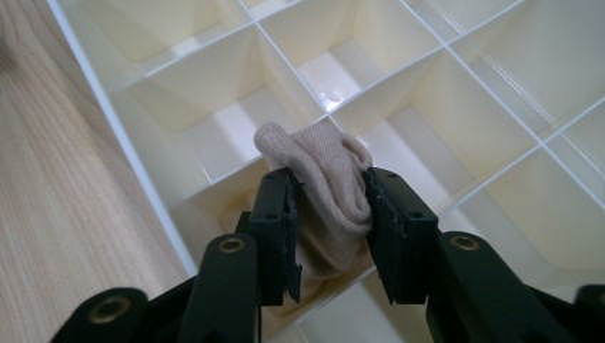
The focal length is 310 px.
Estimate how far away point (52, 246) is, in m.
0.156
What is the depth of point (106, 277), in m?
0.152
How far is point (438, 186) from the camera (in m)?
0.163
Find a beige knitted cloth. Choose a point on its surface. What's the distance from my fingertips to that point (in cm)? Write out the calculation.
Where the fingertips would meet: pixel (326, 189), depth: about 11.2 cm
Beige knitted cloth: pixel (326, 157), depth: about 9.1 cm
Forward = object depth - fingertip depth = 9.1 - 11.2 = -2.1 cm
Right of the fingertips: about -0.2 cm
Down from the fingertips: about -1.0 cm
Distance = sqrt(forward^2 + right^2 + down^2) = sqrt((-2.1)^2 + (-0.2)^2 + (-1.0)^2) = 2.3 cm
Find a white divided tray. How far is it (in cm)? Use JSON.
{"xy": [461, 82], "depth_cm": 13.8}
